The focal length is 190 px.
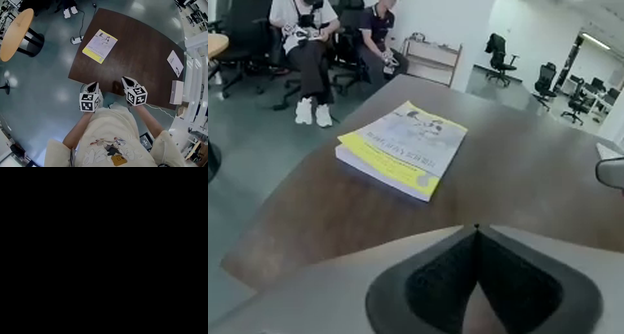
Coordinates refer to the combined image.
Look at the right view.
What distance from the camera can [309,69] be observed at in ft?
4.41

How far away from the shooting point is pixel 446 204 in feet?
1.08

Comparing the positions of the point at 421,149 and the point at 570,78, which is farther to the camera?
the point at 570,78

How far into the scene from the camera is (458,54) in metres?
2.18

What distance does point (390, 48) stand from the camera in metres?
2.02

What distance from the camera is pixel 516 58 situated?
4.22m

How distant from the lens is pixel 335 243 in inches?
10.22

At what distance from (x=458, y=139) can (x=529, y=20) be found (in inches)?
214.46

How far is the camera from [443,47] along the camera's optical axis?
2.15 m

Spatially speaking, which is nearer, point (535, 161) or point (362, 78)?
point (535, 161)

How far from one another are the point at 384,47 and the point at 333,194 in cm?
211.4

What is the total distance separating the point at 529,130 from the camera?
606 mm

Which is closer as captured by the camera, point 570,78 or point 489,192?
point 489,192

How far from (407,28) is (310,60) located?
55.74 inches

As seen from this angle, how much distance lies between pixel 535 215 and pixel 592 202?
20.7 cm

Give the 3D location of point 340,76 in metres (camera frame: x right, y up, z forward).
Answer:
(-1.017, 1.102, 2.383)

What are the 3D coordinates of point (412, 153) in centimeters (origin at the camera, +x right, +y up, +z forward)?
(-0.7, 2.6, 39.3)

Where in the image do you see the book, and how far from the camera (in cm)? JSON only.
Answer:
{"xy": [401, 146], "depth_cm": 40.4}
